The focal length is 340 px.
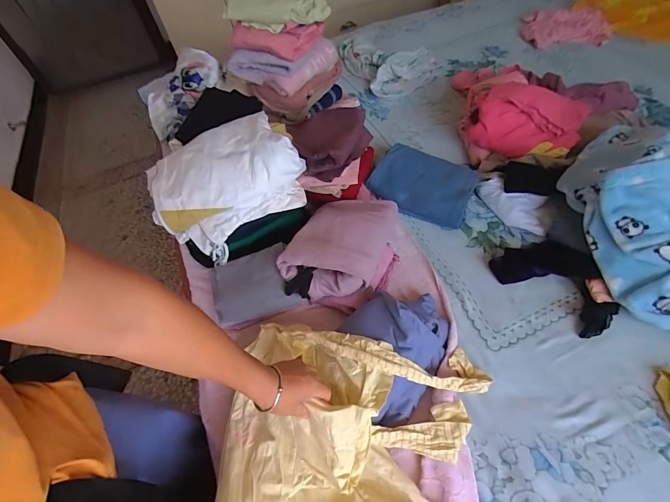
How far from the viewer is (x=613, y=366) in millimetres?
651

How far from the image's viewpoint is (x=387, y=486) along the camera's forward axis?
1.737 feet

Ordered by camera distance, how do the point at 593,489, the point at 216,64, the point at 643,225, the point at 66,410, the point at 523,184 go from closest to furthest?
the point at 66,410, the point at 593,489, the point at 643,225, the point at 523,184, the point at 216,64

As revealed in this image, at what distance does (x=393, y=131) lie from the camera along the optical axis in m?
1.18

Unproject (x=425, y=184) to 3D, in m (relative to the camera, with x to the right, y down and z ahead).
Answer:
(0.238, -0.174, 0.890)

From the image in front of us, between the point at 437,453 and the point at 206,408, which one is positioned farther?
the point at 206,408

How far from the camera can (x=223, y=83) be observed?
133.7 cm

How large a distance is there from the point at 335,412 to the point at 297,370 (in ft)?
0.27

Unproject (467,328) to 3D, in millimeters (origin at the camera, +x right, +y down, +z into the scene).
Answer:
(277, 161, 705)

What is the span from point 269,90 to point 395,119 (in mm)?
446

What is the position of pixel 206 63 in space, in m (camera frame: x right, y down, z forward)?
(-0.466, -0.683, 1.231)

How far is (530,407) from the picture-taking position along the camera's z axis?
24.26 inches

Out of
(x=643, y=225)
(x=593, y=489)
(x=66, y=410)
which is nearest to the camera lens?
(x=66, y=410)

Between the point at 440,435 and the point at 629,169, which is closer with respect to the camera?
the point at 440,435

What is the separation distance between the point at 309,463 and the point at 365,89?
1277 mm

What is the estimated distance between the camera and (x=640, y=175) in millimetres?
666

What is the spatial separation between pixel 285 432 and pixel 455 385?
307 mm

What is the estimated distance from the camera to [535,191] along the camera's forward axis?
34.63 inches

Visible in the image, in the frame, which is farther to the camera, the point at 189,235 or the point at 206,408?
the point at 189,235

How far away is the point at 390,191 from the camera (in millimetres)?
904

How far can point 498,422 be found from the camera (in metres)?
0.61

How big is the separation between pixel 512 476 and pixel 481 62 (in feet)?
4.57

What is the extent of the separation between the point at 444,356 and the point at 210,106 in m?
0.96
